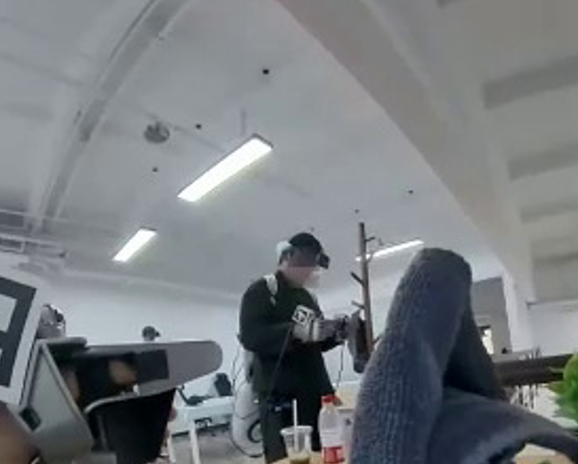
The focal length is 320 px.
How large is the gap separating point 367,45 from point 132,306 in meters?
5.852

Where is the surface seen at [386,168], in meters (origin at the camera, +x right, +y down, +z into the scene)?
(1.306, -0.931, 4.490)

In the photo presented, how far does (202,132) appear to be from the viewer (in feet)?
12.847

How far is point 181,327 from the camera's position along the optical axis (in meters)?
6.015

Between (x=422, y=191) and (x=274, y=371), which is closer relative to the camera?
(x=274, y=371)

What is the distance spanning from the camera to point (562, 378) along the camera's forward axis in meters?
0.603

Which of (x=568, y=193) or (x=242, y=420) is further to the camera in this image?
(x=568, y=193)

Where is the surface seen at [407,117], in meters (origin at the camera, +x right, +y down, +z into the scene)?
(0.519, -0.560, 1.476)

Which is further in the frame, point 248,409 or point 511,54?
point 511,54

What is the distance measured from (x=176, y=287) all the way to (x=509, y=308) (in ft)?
19.813

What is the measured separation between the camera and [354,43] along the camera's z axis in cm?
116.2

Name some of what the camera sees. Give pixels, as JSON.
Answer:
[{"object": "cloth", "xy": [418, 433]}]

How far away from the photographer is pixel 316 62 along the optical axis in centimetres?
305.2

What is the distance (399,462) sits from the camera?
6.0 centimetres

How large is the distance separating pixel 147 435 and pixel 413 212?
574.7 centimetres

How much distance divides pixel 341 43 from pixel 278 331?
121.0cm

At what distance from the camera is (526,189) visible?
4187 mm

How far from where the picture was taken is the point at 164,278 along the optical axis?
6.111 meters
